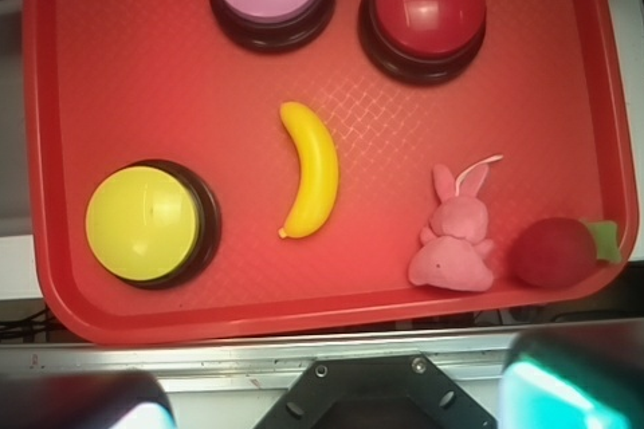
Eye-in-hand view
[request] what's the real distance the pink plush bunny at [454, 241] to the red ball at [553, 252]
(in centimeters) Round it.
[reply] The distance is about 6 centimeters.
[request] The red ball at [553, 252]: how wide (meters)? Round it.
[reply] About 0.06 meters, judging by the image.
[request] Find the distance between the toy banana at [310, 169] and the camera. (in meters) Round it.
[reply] About 0.28 meters from the camera.
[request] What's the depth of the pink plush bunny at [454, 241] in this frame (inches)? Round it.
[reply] 11 inches, roughly.
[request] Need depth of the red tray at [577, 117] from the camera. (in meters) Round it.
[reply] About 0.31 meters.
